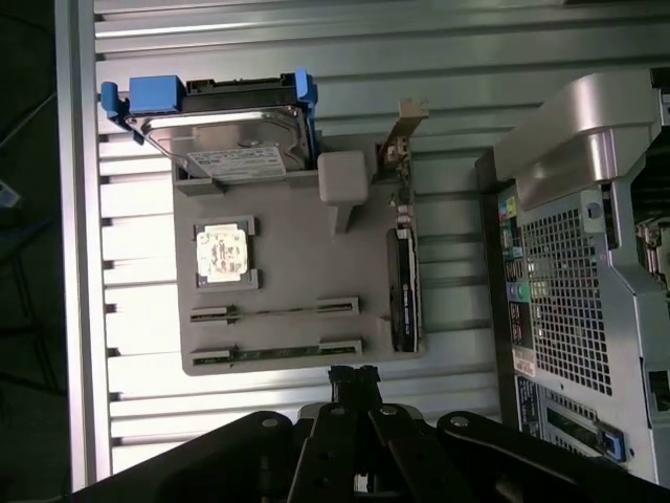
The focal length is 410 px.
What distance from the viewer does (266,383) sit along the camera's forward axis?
36.8 cm

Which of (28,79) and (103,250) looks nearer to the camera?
(103,250)

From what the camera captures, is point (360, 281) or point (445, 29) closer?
point (360, 281)

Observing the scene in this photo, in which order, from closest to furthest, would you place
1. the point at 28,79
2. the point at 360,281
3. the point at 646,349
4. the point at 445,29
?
the point at 646,349, the point at 360,281, the point at 445,29, the point at 28,79

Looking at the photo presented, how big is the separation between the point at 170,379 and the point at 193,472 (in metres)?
0.318

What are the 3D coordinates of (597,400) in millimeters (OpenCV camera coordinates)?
(157, 86, 244)

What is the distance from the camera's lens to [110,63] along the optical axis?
0.389m

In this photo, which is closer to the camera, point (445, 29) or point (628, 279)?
point (628, 279)

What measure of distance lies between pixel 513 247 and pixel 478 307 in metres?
0.065

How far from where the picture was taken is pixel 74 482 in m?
0.362

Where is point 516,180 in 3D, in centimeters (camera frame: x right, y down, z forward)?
(14.5, -6.0, 32.5)

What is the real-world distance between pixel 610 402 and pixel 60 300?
132.4 centimetres

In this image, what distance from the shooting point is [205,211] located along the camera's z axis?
1.214ft

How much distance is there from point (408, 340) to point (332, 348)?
3.08 inches

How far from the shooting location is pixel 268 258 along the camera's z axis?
0.366 m

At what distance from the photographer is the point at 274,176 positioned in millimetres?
350

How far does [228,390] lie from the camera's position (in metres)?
0.368

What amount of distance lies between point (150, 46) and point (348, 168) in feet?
0.934

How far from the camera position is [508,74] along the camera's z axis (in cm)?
38.8

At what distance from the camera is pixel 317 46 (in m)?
0.392

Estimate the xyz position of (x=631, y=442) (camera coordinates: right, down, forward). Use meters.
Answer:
(0.159, 0.099, 0.217)

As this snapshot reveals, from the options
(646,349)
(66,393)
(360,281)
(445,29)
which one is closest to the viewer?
(646,349)

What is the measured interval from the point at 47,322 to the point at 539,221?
131.2 centimetres
